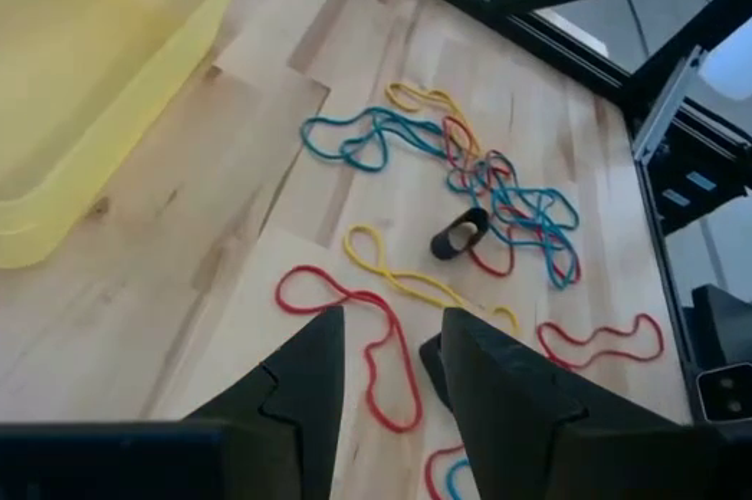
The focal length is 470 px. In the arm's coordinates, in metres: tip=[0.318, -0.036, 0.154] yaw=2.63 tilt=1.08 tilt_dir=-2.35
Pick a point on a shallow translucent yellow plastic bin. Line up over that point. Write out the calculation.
Shallow translucent yellow plastic bin: pixel (40, 68)
Going straight down, the gripper lands at: (234, 467)
Error right in the picture ≈ -0.156 m
Error up in the picture ≈ 0.207 m
Picture right, in the arm's axes = (cos(yaw), sin(yaw)) = (cos(2.63), sin(2.63)) = (-0.872, 0.490)
Picture up, in the arm's axes = (-sin(yaw), cos(yaw)) = (-0.490, -0.872)
Move = error right × picture right + error up × picture up = -0.156 × (-0.872, 0.490) + 0.207 × (-0.490, -0.872) = (0.035, -0.257) m
Target = tip + move = (0.318, -0.036) + (0.035, -0.257) = (0.353, -0.293) m
Length of the move = √(0.035² + (-0.257)²) = 0.259 m
Already lined up (within 0.02 m)? 0.259 ≥ 0.02, so no
